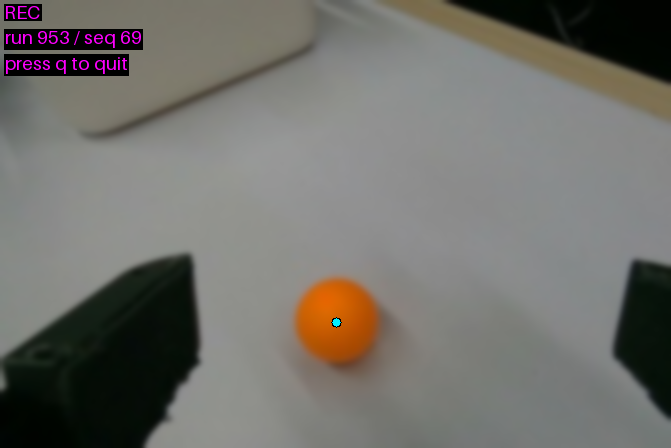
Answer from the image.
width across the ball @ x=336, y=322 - 3.9 centimetres
